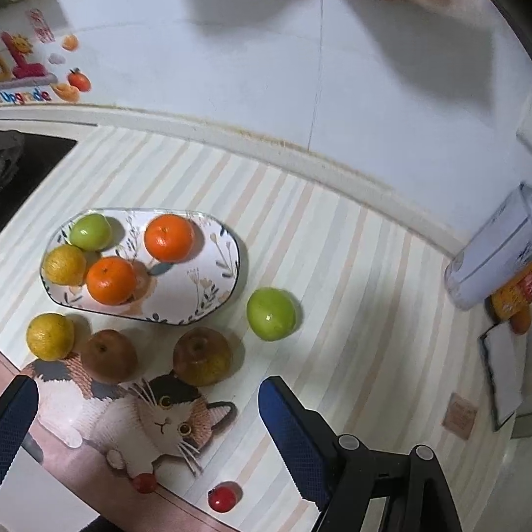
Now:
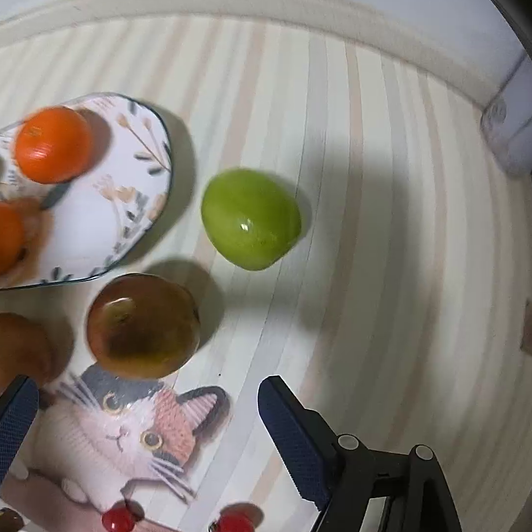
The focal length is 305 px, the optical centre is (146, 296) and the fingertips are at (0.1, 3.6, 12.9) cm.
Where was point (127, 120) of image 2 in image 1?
[216, 238]
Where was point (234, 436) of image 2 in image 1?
[234, 436]
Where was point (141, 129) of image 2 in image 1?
[223, 247]
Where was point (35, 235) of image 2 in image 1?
[140, 288]
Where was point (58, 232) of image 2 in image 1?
[158, 291]
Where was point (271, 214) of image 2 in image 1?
[283, 314]
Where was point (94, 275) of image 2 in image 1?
[181, 324]
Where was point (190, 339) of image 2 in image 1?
[227, 370]
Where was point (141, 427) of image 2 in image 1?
[180, 420]
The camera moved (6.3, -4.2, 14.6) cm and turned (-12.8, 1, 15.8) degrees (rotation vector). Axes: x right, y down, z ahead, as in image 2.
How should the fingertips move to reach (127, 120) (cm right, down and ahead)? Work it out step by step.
Same point in image 1: (216, 238)
Lens distortion: too large to triangulate
Estimated depth: about 20.5 cm
Right of the camera: about -1.5 cm
Down from the camera: about -13.5 cm
Offset = (right, down, depth) - fingertips = (-1.5, -13.5, 20.5) - (0.1, 3.6, 12.9) = (-1.6, -17.1, 7.6) cm
Between the fingers? no
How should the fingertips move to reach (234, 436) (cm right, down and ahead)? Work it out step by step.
Same point in image 1: (234, 436)
Lens distortion: noticeable, but triangulation still works here
With the camera's turn undone = (234, 436) rotated by (12.8, -1, -15.8) degrees = (246, 335)
Parallax in y = 335 - 436 = -101 px
Pixels from centre = 335 - 296 = 39 px
Depth = (focal length * move down - pixels from centre * move ahead) / parallax = (305 * (-4.2) - 39 * 14.6) / (-101) = (-1281 - 569.4) / (-101) = -1850.4 / (-101) = 18.3 cm
Right of the camera: about 5.9 cm
Down from the camera: about 9.4 cm
Offset = (right, down, depth) - fingertips = (5.9, 9.4, 18.3) - (0.1, 3.6, 12.9) = (5.8, 5.8, 5.4) cm
Between the fingers? no
